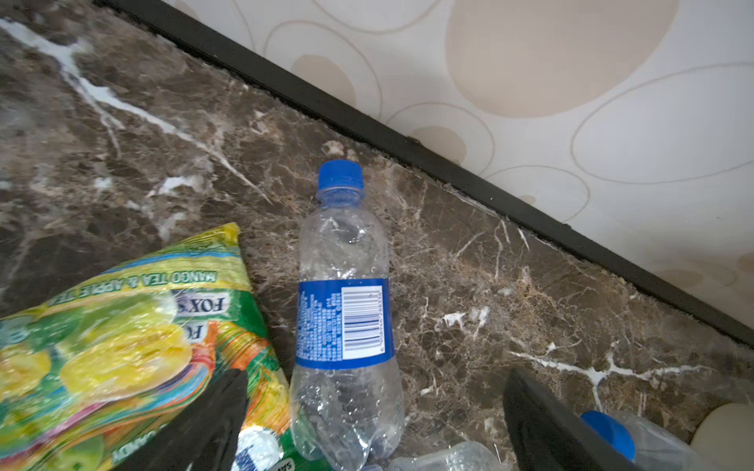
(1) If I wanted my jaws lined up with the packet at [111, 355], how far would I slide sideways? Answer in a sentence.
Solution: To be in line with the packet at [111, 355], the fingertips should slide 12.6 cm left.
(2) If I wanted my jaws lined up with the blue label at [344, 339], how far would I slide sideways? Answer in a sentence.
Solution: To be in line with the blue label at [344, 339], the fingertips should slide 1.4 cm left.
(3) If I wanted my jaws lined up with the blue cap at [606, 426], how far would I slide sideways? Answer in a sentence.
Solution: To be in line with the blue cap at [606, 426], the fingertips should slide 18.0 cm right.
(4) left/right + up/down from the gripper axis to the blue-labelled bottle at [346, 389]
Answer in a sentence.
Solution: Aligning the claw with the blue-labelled bottle at [346, 389] in the gripper's own frame takes 1.3 cm left and 3.8 cm down.
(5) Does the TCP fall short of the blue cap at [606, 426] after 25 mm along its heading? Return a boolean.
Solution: True
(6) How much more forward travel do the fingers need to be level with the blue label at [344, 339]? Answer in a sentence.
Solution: In the gripper's forward direction, the gap from the tips to the blue label at [344, 339] measures 3.7 cm.
